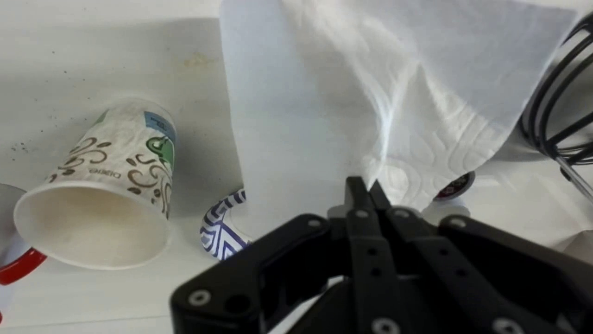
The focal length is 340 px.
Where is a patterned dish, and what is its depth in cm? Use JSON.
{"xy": [222, 231], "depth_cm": 38.0}
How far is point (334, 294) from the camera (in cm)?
8.9
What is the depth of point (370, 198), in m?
0.147
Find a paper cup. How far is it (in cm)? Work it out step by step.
Location: (118, 162)
Opposite edges: (70, 152), (165, 245)
Apparent span = √((165 - 70)² + (245 - 152)²) = 133 px
Real span ≈ 8.5 cm
Depth = focal length · real span / apparent span = 340 · 8.5 / 133 = 21.7 cm
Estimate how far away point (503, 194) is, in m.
0.410
